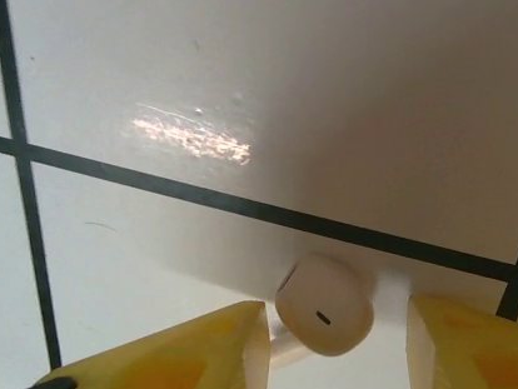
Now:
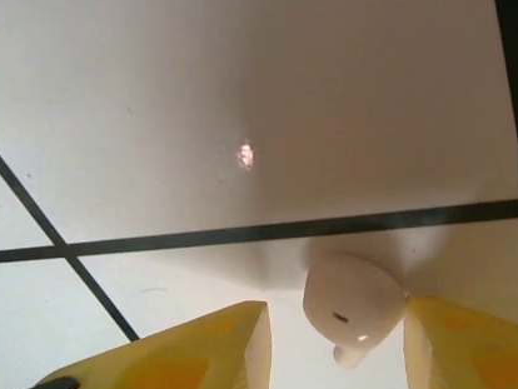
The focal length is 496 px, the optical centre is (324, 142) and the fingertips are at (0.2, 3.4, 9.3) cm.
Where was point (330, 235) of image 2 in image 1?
[318, 235]
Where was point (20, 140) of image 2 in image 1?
[47, 20]
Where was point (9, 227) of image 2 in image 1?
out of view
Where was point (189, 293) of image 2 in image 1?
[141, 243]
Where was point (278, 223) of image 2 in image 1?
[277, 206]
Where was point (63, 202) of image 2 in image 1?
[54, 99]
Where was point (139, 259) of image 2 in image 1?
[104, 189]
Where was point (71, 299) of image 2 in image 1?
out of view
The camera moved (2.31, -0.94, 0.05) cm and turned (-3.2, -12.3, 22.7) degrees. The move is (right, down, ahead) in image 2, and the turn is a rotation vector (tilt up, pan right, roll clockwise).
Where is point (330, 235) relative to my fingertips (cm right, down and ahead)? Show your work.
Same point in image 1: (318, 235)
Lens distortion: small
With the camera's turn undone = (318, 235) rotated by (3.2, 12.3, -22.7) degrees = (455, 183)
Shift in x = 455 - 330 = 125 px
Pixels from centre = 455 - 324 = 131 px
Depth = (focal length * move right - pixels from centre * move ahead) / shift = (496 * 2.31 - 131 * 0.05) / 125 = (1145.76 - 6.55) / 125 = 1139.21 / 125 = 9.1 cm
Right of the camera = (x - centre x) * depth / focal length = (330 - 324) * 9.1 / 496 = 0.1 cm
Down from the camera = (y - centre y) * depth / focal length = (235 - 142) * 9.1 / 496 = 1.7 cm
From the fingertips = (right, down, depth) - fingertips = (0.1, 1.7, 9.1) - (0.2, 3.4, 9.3) = (-0.1, -1.7, -0.2) cm
Would the fingertips close on that exact spot? maybe
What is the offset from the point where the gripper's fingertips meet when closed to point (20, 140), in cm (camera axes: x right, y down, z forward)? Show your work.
Same point in image 1: (47, 20)
Lens distortion: small
With the camera's turn undone = (47, 20) rotated by (3.2, 12.3, -22.7) degrees = (142, 91)
Shift in x = 142 - 20 = 122 px
Pixels from centre = 142 - 324 = -182 px
Depth = (focal length * move right - pixels from centre * move ahead) / shift = (496 * 2.31 - (-182) * 0.05) / 122 = (1145.76 - (-9.1)) / 122 = 1154.86 / 122 = 9.5 cm
Right of the camera = (x - centre x) * depth / focal length = (20 - 324) * 9.5 / 496 = -5.8 cm
Down from the camera = (y - centre y) * depth / focal length = (140 - 142) * 9.5 / 496 = 0.0 cm
From the fingertips = (right, down, depth) - fingertips = (-5.8, 0.0, 9.5) - (0.2, 3.4, 9.3) = (-6.0, -3.4, 0.2) cm
Would the fingertips close on that exact spot? no
